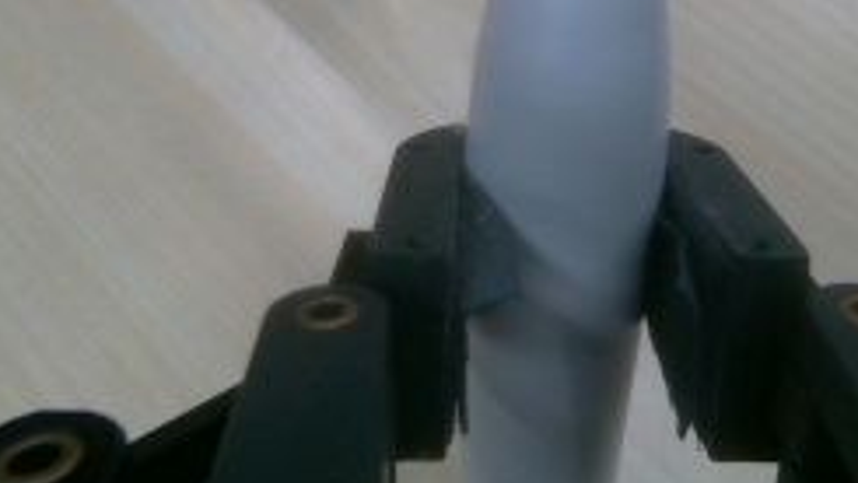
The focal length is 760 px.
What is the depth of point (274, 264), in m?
0.206
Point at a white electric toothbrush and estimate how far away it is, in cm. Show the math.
Position in the image: (569, 117)
Edges: (467, 136), (667, 136)
Span in pixels = 667 - 467 = 200 px
True span ≈ 2.3 cm
Depth = focal length * true span / span in pixels = 760 * 2.3 / 200 = 8.7 cm
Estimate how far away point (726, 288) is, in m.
0.073
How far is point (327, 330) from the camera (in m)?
0.066
